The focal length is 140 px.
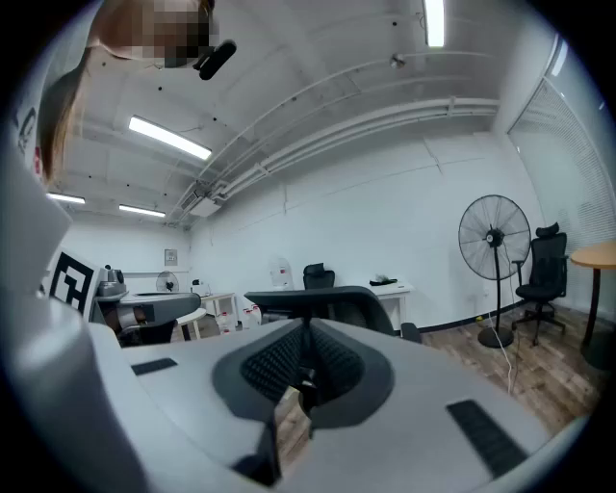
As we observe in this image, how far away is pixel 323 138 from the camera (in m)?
1.74

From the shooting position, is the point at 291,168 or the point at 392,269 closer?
the point at 392,269

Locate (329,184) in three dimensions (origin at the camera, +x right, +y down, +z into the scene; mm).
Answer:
(331, -961, 2164)

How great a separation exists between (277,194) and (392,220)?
2007 mm

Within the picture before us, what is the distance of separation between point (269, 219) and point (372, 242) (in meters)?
1.83

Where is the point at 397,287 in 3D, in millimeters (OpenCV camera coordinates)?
(866, 413, 1259)

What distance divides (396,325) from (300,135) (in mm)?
3512

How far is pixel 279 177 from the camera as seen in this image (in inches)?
103.94

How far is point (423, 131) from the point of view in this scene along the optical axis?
1.52 m

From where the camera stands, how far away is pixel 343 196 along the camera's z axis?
2.05 meters

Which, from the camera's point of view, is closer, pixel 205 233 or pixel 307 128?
pixel 307 128

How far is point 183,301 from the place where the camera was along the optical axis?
15.6cm

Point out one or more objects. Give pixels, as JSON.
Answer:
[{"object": "chair", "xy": [322, 301]}]

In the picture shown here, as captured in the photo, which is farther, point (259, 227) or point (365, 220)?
point (259, 227)

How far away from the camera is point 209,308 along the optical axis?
11.116 feet

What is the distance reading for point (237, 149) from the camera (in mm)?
2425

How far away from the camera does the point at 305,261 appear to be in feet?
7.34

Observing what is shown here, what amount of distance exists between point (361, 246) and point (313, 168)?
1.55 metres
